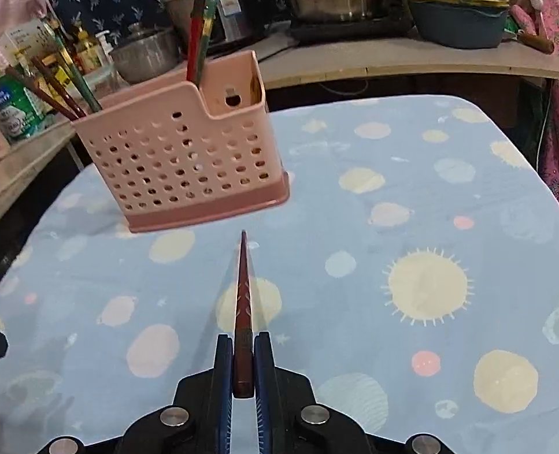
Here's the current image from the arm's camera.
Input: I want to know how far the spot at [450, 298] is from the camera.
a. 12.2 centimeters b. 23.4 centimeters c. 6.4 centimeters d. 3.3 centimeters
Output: b.
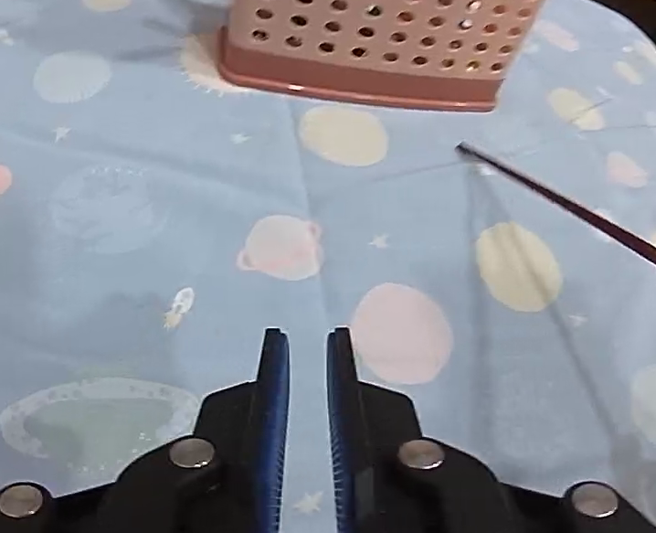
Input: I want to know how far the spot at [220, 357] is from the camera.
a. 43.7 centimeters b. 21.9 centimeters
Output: b.
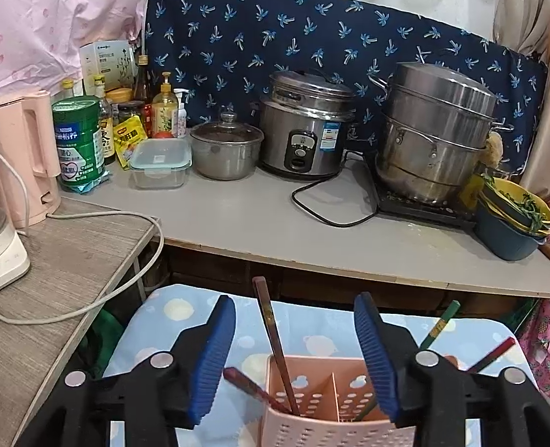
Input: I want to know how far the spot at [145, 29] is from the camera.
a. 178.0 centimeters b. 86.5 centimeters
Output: b.
